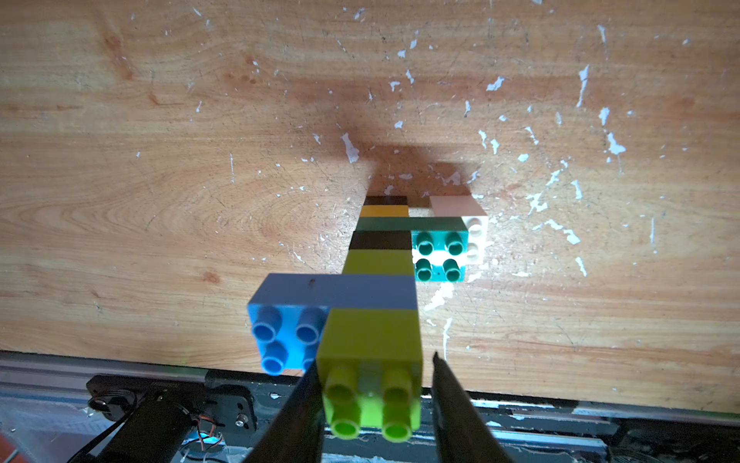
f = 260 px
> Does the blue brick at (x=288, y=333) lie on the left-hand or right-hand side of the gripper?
left
